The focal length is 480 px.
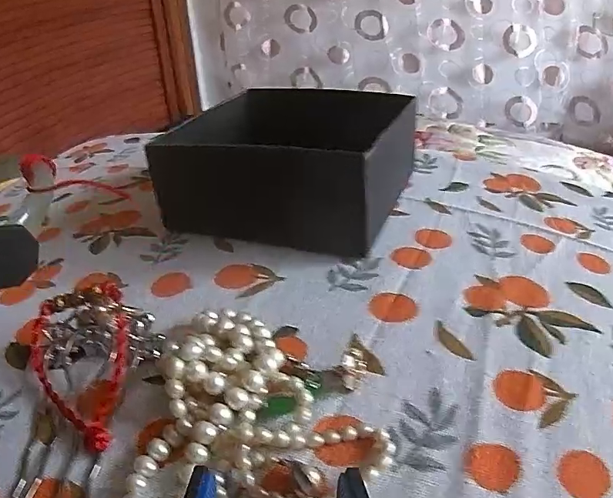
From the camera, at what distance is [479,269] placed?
229mm

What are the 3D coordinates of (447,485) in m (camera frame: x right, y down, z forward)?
(0.046, 0.071, 0.130)

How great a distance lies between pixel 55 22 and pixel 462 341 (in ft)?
3.733

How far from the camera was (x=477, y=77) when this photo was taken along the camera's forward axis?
1.909 metres

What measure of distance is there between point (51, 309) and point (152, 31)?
4.302ft

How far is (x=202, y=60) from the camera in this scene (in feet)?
7.536

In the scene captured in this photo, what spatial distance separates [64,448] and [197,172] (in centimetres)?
15.3

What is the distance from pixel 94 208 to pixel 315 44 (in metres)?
2.011

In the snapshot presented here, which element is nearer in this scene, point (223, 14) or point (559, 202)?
point (559, 202)

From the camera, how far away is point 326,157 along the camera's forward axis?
0.215 meters

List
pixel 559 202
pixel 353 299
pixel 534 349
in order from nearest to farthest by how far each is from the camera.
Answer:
pixel 534 349
pixel 353 299
pixel 559 202

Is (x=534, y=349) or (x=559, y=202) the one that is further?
(x=559, y=202)

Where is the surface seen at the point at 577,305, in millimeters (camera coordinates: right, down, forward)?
(132, 20, 203)

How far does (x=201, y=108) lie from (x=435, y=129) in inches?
59.67

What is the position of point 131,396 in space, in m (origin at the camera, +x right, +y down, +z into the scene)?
(-0.068, 0.055, 0.168)

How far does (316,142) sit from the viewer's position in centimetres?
33.9

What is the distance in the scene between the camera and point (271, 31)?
6.962ft

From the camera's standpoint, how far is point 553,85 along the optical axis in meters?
1.777

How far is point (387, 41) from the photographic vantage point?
6.471 ft

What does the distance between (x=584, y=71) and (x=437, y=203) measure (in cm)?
193.3

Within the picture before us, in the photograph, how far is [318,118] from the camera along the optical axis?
1.093 feet

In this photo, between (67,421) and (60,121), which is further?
(60,121)

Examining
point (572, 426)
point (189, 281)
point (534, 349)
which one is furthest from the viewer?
point (189, 281)
